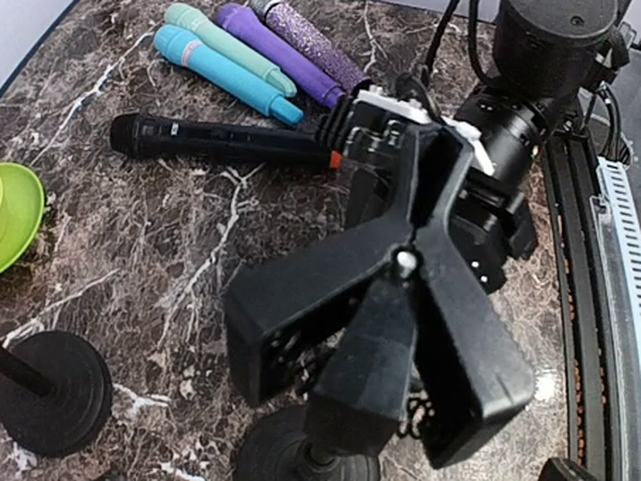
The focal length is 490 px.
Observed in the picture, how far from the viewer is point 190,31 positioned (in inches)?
22.40

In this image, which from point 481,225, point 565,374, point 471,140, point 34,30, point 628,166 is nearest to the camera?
point 481,225

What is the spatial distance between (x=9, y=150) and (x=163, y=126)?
215 mm

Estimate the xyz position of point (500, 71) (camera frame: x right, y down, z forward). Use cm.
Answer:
(9.6, -9.1, 23.9)

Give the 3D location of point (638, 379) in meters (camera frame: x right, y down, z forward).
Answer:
(0.309, 0.136, 0.390)

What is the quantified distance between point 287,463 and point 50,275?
11.04 inches

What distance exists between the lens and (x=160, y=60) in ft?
1.92

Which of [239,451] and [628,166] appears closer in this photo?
[239,451]

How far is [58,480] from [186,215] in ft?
0.89

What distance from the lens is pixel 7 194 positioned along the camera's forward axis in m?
0.45

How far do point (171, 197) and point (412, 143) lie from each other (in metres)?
0.39

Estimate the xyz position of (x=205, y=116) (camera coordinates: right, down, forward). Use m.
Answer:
(-0.131, -0.141, 0.532)

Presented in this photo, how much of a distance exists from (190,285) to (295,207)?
127 mm

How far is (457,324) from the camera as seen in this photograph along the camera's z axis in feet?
0.36

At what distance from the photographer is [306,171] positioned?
0.50 m

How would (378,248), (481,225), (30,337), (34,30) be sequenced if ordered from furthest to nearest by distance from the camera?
(34,30)
(30,337)
(481,225)
(378,248)

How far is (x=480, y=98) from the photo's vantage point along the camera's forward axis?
0.868 ft

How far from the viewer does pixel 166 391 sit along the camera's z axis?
370 mm

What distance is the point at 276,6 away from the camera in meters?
0.59

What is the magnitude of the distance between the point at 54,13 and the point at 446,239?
31.26 inches

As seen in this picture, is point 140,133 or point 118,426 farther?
point 140,133

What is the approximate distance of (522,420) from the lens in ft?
1.22
